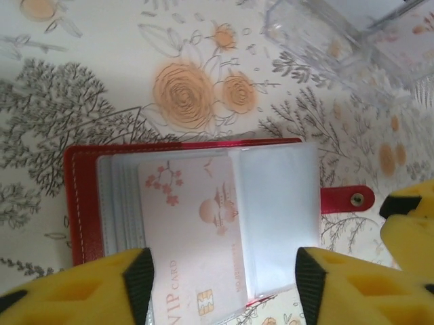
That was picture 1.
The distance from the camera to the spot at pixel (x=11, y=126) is 10.6 centimeters.
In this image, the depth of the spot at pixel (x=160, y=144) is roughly 14.3 centimeters.
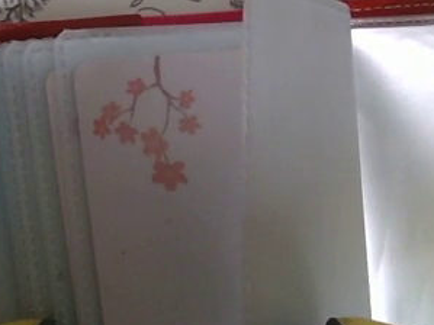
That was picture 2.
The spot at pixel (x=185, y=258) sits 10.0 centimeters from the camera.
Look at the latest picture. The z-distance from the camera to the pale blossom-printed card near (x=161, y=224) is 9.8 centimeters.
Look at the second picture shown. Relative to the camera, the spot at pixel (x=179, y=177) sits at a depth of 9.9 centimeters.
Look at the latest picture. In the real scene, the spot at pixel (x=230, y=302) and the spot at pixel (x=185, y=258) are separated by 1.3 centimeters, point to point.
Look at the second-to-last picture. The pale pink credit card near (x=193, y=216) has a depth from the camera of 13.9 centimeters.
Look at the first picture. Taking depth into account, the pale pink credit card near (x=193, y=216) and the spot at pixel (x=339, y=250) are 15.8 centimeters apart.
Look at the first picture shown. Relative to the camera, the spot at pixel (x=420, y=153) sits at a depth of 36.5 centimeters.
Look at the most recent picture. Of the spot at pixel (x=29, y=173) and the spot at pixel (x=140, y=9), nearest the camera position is the spot at pixel (x=29, y=173).
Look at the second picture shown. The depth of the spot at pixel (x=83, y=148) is 9.0 centimeters.
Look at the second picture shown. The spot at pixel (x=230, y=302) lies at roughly 10.6 centimeters from the camera.
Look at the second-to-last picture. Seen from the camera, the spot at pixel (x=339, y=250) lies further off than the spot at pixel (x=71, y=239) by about 11.7 centimeters.
